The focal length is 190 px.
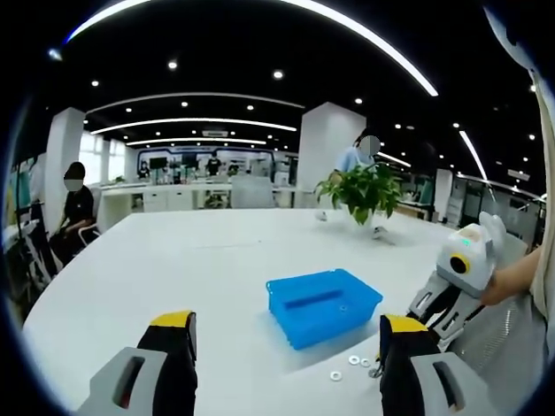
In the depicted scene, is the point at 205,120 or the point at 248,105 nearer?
the point at 248,105

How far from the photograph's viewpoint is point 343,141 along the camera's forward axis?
3.149 metres

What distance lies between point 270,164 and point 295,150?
2.750ft

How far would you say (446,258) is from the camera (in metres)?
0.130

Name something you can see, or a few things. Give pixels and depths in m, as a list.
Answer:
- potted plant (364, 190): 0.658 m
- container (323, 304): 0.303 m

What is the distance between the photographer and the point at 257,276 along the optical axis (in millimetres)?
405

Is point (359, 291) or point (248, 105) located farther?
point (248, 105)

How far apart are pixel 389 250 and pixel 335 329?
50.2 centimetres

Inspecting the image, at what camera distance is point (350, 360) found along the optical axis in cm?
17.6

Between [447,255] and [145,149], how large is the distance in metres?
6.715

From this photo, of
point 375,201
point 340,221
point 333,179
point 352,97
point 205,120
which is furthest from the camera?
point 205,120

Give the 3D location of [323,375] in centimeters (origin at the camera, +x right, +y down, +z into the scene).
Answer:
(5.3, 20.6, 15.6)

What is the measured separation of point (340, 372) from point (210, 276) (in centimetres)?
32.8

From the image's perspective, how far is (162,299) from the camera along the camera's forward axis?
275mm

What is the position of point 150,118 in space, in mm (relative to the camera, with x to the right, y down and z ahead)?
(-3319, -2399, 3613)

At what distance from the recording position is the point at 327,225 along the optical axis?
35.92 inches

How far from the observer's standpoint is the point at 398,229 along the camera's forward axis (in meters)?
0.928

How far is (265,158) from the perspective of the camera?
5233 mm
